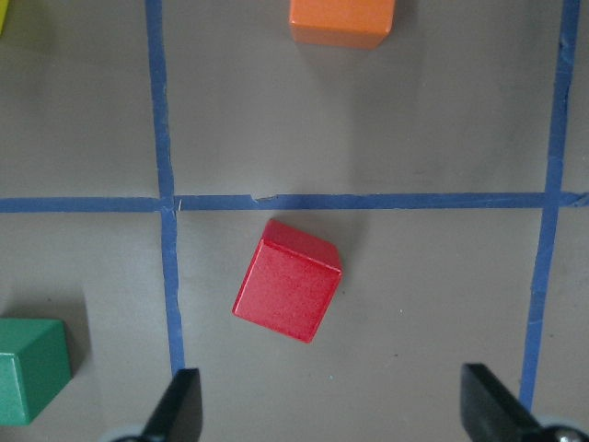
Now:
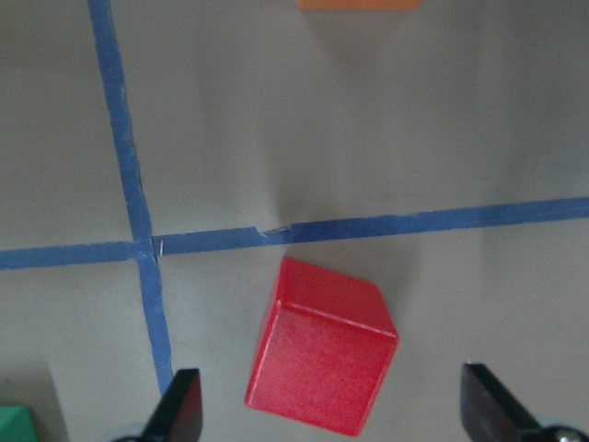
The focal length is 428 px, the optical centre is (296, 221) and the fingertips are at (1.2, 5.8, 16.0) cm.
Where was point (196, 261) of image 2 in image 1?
[204, 217]
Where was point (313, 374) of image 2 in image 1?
[281, 293]
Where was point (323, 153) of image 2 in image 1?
[304, 145]
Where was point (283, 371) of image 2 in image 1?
[261, 289]
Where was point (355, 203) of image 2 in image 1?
[325, 183]
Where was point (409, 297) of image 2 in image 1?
[358, 256]
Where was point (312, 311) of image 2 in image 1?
[285, 249]
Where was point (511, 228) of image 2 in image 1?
[435, 211]
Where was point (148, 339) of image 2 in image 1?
[162, 274]
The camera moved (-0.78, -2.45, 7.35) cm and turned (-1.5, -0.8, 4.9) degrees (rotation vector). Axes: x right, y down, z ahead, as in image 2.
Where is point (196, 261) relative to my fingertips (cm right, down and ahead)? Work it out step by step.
In image 1: (204, 217)
Lens distortion: small
Corrected for the turn = (204, 217) rotated by (1.5, 0.8, -4.9) degrees = (210, 213)
Parallax in y = 213 - 261 = -48 px
Pixels from centre = 213 - 221 = -8 px
Depth = (focal length * move down - pixels from centre * move ahead) / parallax = (428 * (-2.45) - (-8) * 7.35) / (-48) = (-1048.6 - (-58.8)) / (-48) = -989.8 / (-48) = 20.6 cm
Right of the camera = (x - centre x) * depth / focal length = (196 - 296) * 20.6 / 428 = -4.8 cm
Down from the camera = (y - centre y) * depth / focal length = (261 - 221) * 20.6 / 428 = 1.9 cm
From the fingertips = (right, down, depth) - fingertips = (-4.8, 1.9, 20.6) - (1.2, 5.8, 16.0) = (-6.0, -3.9, 4.6) cm
Between the fingers? no
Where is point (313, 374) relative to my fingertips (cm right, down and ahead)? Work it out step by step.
In image 1: (281, 293)
Lens distortion: small
Corrected for the turn = (281, 293) rotated by (1.5, 0.8, -4.9) degrees = (293, 282)
Parallax in y = 282 - 374 = -92 px
Pixels from centre = 282 - 221 = 61 px
Depth = (focal length * move down - pixels from centre * move ahead) / parallax = (428 * (-2.45) - 61 * 7.35) / (-92) = (-1048.6 - 448.35) / (-92) = -1496.95 / (-92) = 16.3 cm
Right of the camera = (x - centre x) * depth / focal length = (313 - 296) * 16.3 / 428 = 0.6 cm
Down from the camera = (y - centre y) * depth / focal length = (374 - 221) * 16.3 / 428 = 5.8 cm
From the fingertips = (right, down, depth) - fingertips = (0.6, 5.8, 16.3) - (1.2, 5.8, 16.0) = (-0.6, 0.0, 0.3) cm
Between the fingers? yes
